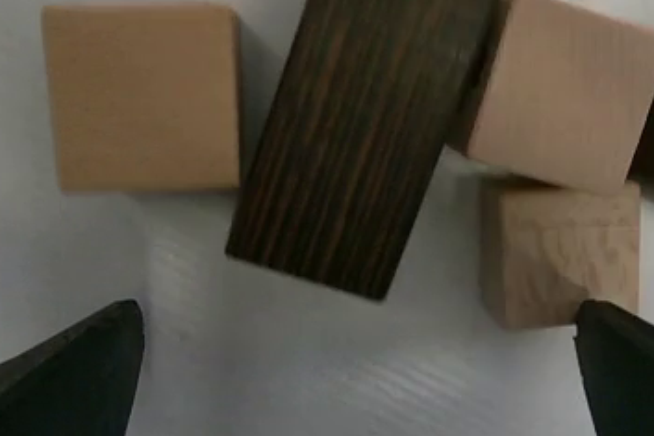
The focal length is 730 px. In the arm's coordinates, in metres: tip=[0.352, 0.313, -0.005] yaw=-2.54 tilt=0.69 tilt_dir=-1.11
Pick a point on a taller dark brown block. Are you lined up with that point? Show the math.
Taller dark brown block: pixel (384, 58)
Going straight down, the gripper lands at: (362, 293)
Gap right in the image ~ 0.001 m
Gap up in the image ~ 0.048 m
Image right, in the arm's axes = (cos(yaw), sin(yaw)) = (cos(-2.54), sin(-2.54)) = (-0.824, -0.566)
Image up, in the arm's axes = (-sin(yaw), cos(yaw)) = (0.566, -0.824)
Move = gap right * image right + gap up * image up = 0.001 * (-0.824, -0.566) + 0.048 * (0.566, -0.824) = (0.026, -0.040) m
Goal = tip + move = (0.352, 0.313) + (0.026, -0.040) = (0.378, 0.273) m
Distance to move = sqrt(0.026**2 + (-0.040)**2) = 0.048 m
Lined up (within 0.02 m)? 0.048 >= 0.02, so no
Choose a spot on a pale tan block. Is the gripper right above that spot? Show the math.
Pale tan block: pixel (141, 76)
Going straight down, the gripper lands at: (362, 293)
Gap right in the image ~ -0.037 m
Gap up in the image ~ 0.046 m
Image right, in the arm's axes = (cos(yaw), sin(yaw)) = (cos(-2.54), sin(-2.54)) = (-0.824, -0.566)
Image up, in the arm's axes = (-sin(yaw), cos(yaw)) = (0.566, -0.824)
Move = gap right * image right + gap up * image up = -0.037 * (-0.824, -0.566) + 0.046 * (0.566, -0.824) = (0.057, -0.017) m
Goal = tip + move = (0.352, 0.313) + (0.057, -0.017) = (0.409, 0.296) m
Distance to move = sqrt(0.057**2 + (-0.017)**2) = 0.059 m
Lined up (within 0.02 m)? 0.059 >= 0.02, so no
